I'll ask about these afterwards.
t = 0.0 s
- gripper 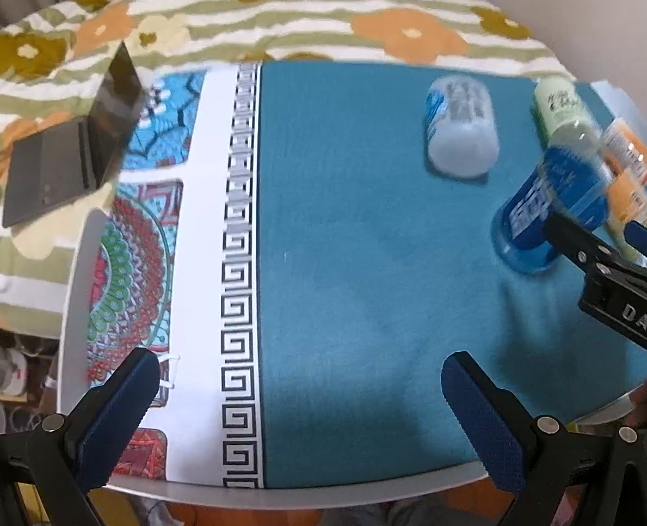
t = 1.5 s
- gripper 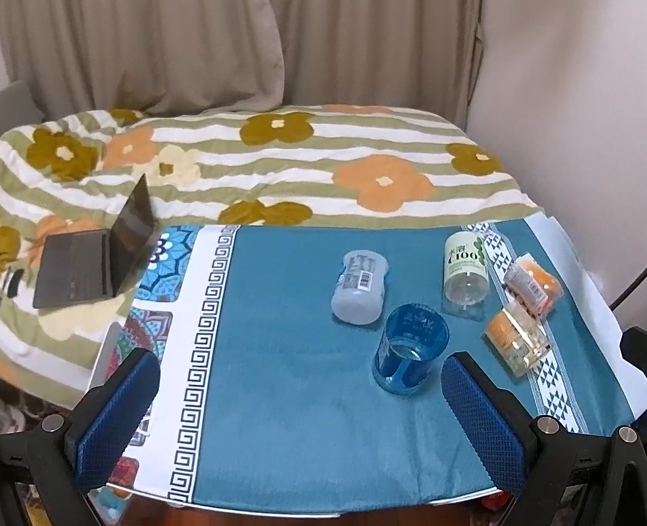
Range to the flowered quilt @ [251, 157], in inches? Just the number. 40.2
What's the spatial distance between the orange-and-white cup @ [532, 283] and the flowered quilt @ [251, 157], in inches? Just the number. 35.0
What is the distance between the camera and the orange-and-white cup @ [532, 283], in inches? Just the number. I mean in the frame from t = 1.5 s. 15.9
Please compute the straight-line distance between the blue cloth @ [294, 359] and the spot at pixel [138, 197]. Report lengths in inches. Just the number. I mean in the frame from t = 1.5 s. 25.6
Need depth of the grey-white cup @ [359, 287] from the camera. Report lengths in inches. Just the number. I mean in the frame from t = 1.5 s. 14.8
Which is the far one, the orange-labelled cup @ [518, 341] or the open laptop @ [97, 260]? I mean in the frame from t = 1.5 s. open laptop
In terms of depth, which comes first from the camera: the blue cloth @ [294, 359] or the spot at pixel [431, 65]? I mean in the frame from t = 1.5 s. blue cloth @ [294, 359]
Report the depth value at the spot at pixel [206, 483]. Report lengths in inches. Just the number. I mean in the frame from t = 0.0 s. 6.7
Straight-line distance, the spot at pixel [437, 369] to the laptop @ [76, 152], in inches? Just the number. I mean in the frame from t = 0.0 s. 28.3
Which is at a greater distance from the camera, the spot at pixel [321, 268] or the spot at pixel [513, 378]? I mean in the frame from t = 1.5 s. spot at pixel [321, 268]
